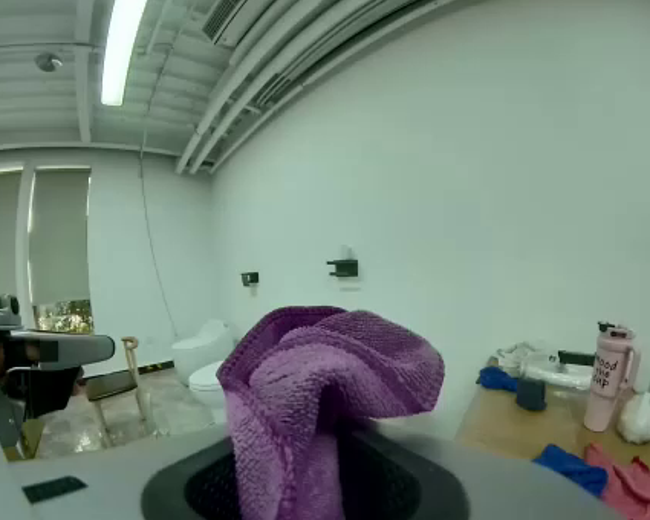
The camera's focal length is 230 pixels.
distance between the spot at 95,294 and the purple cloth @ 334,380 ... 3.1 m
